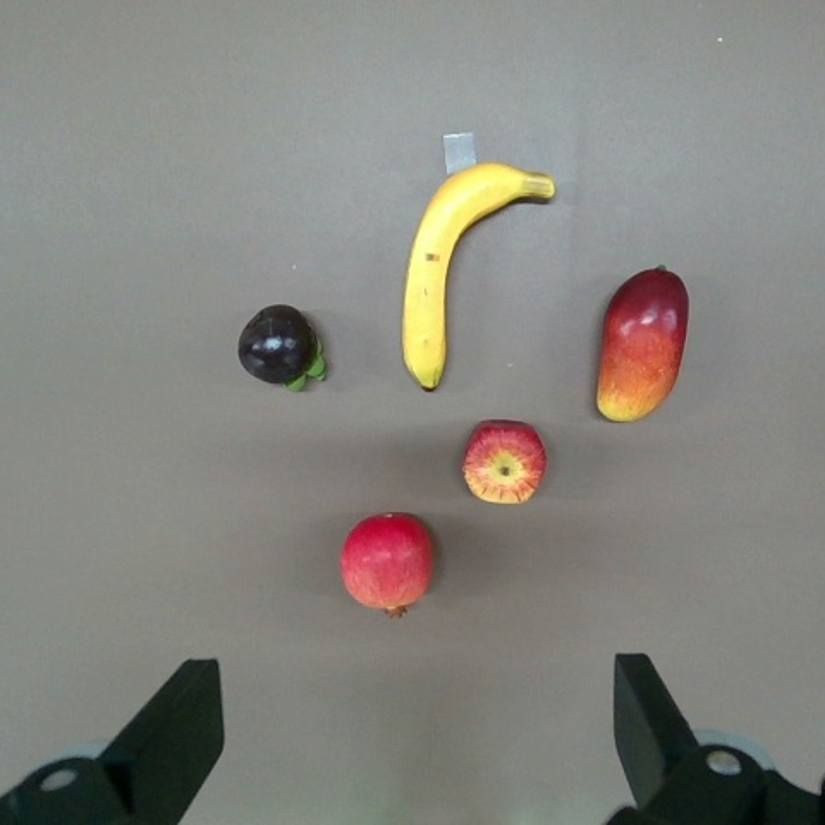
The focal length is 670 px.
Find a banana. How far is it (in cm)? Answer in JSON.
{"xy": [480, 189], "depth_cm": 50.1}
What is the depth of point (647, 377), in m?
0.505
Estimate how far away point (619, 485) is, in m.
0.574
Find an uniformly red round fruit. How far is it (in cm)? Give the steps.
Location: (387, 549)
Edge pixels: (386, 513), (386, 614)
Size in the image = 614 - 513 = 101 px
True size ~ 8.2 cm
Depth = focal length * true size / size in the image = 670 * 8.2 / 101 = 54.4 cm
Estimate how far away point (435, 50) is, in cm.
51.2
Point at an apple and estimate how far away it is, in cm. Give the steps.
Location: (506, 456)
Edge pixels: (504, 420), (504, 502)
Size in the image = 502 - 420 = 82 px
True size ~ 6.4 cm
Depth = focal length * true size / size in the image = 670 * 6.4 / 82 = 52.3 cm
